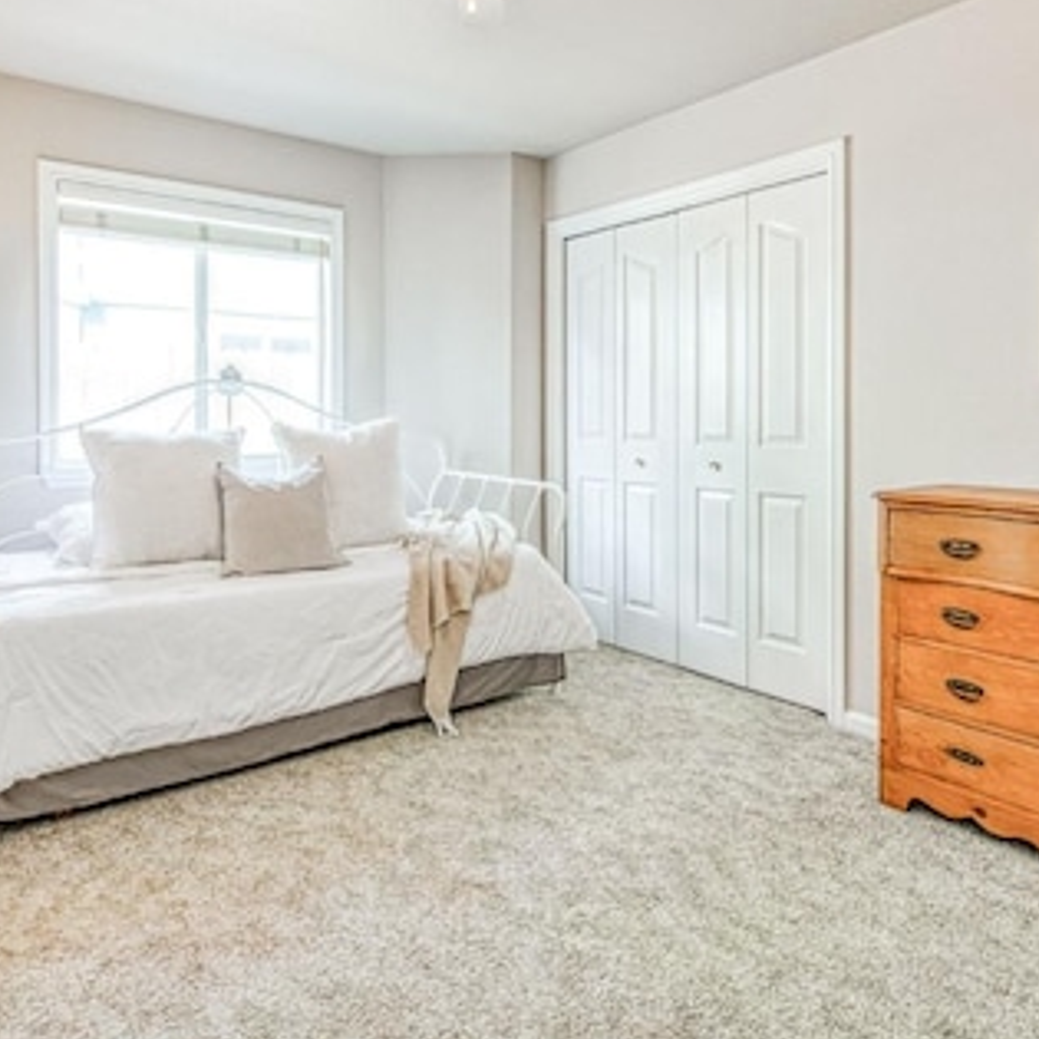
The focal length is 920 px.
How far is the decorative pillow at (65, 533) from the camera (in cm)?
330.1
